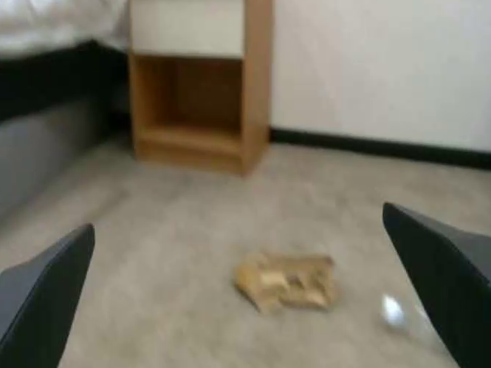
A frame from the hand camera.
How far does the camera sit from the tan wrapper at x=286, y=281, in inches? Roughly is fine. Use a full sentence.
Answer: The tan wrapper at x=286, y=281 appears at a camera distance of 25 in.
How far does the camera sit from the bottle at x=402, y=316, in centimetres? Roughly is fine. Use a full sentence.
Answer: From the viewpoint of this photo, the bottle at x=402, y=316 is 58 cm away.
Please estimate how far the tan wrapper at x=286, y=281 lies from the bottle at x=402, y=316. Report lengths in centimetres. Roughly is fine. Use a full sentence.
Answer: The tan wrapper at x=286, y=281 and the bottle at x=402, y=316 are 19 cm apart.
